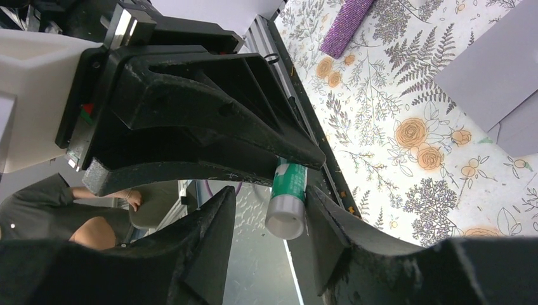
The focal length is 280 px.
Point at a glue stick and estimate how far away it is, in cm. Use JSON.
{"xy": [285, 217], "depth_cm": 13.2}
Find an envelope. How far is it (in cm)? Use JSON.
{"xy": [488, 79], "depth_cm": 29.0}
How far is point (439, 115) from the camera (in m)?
0.323
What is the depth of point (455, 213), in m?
0.290
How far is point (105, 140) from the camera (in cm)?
11.3
